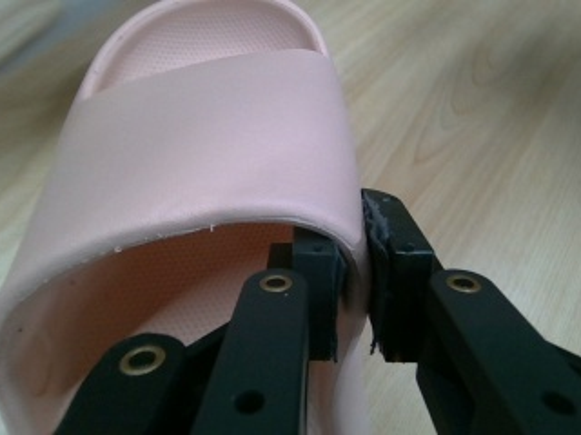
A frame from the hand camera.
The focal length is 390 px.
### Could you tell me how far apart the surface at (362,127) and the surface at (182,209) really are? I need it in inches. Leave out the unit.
5.6

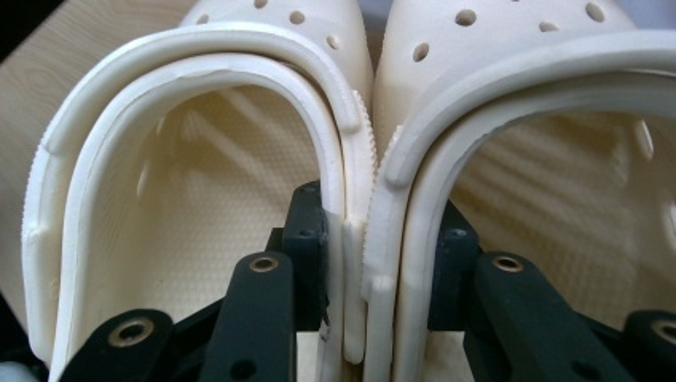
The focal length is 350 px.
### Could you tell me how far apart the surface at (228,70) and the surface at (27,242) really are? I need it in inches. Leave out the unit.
3.2

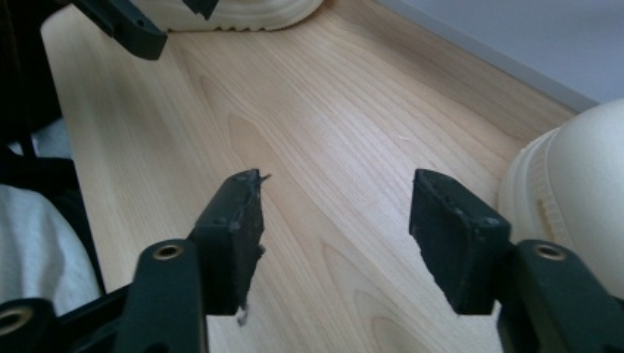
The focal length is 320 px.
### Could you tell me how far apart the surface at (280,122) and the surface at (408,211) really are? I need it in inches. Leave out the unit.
4.3

